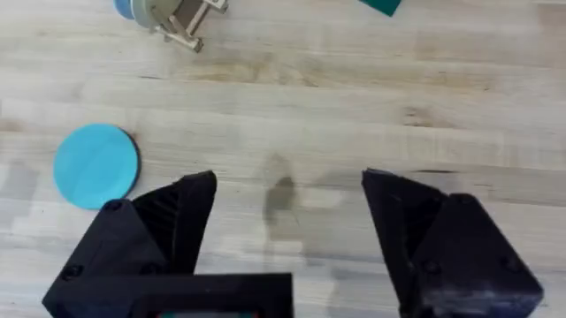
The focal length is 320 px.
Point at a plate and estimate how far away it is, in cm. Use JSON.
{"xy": [95, 165], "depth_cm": 43.7}
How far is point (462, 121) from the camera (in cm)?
42.6
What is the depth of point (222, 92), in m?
0.446
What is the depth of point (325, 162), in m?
0.427
